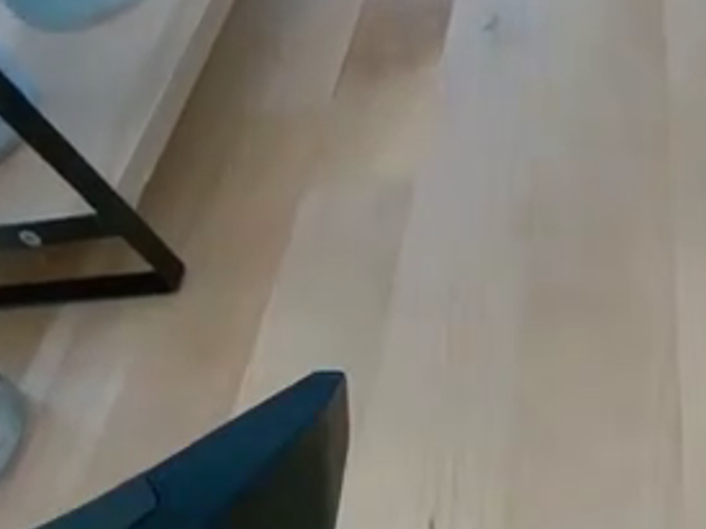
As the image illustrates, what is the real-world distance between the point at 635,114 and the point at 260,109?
6.48 inches

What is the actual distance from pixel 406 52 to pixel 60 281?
0.549ft

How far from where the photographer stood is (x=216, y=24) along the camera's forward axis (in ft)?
1.168

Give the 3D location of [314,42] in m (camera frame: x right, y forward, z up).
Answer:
(-0.016, 0.389, 0.102)

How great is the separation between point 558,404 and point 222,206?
0.167 m

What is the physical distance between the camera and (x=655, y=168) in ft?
0.864

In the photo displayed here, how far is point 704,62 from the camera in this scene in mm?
285

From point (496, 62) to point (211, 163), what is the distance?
12.5 cm

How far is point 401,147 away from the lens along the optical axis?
1.046 feet

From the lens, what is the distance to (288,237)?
1.024 feet

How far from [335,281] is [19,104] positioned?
10.9 centimetres

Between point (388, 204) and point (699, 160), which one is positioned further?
point (388, 204)

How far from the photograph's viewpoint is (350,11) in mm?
393

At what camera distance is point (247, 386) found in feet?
0.905

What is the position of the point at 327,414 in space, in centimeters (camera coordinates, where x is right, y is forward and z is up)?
(-0.3, 9.6, -1.7)

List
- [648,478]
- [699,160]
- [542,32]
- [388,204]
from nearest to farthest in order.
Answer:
1. [648,478]
2. [699,160]
3. [388,204]
4. [542,32]

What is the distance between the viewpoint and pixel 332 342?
0.273 meters

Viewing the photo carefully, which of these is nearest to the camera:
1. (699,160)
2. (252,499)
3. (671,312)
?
(252,499)

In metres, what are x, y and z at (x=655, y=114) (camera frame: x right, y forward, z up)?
(0.106, 0.278, 0.053)

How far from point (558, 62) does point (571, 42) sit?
0.041ft

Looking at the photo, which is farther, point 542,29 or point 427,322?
point 542,29

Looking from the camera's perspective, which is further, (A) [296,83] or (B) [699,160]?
(A) [296,83]

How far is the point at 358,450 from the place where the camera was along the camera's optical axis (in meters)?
0.244
